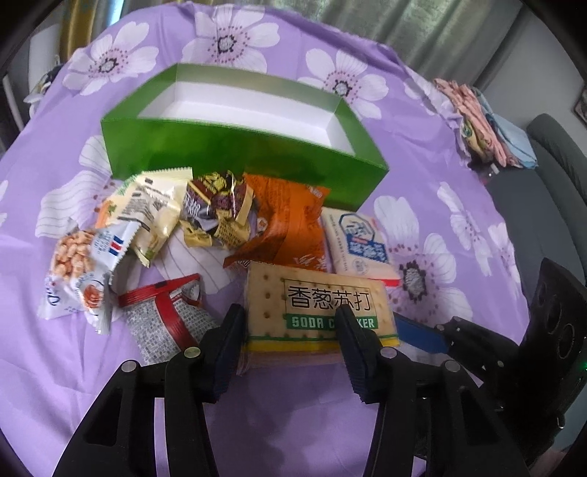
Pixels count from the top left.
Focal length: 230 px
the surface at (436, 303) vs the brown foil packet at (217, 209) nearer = brown foil packet at (217, 209)
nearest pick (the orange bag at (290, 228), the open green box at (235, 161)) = orange bag
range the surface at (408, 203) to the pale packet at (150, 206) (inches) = 12.9
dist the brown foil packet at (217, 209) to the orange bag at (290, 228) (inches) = 2.0
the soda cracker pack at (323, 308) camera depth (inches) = 4.9
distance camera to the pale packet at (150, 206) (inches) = 5.5
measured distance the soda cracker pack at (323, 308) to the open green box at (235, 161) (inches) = 5.4
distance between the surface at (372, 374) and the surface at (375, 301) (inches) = 3.2
